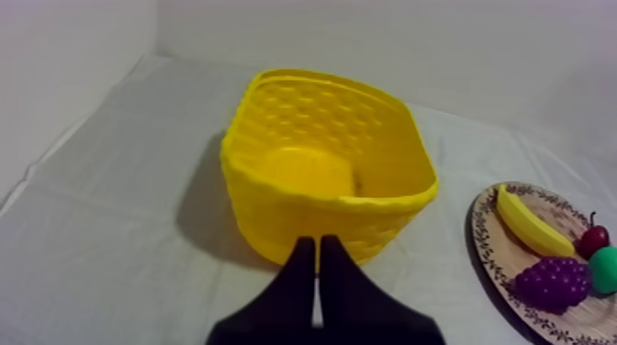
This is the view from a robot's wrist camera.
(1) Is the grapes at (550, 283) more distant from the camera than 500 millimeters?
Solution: No
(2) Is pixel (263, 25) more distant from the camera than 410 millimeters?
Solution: Yes
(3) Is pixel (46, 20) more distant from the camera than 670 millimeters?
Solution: No
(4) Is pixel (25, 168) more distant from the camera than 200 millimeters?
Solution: Yes
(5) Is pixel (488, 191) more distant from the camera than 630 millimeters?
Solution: No
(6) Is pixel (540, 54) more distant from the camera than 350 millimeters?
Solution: Yes
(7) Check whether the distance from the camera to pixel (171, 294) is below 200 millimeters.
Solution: No
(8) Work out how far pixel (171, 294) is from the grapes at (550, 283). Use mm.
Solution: 395
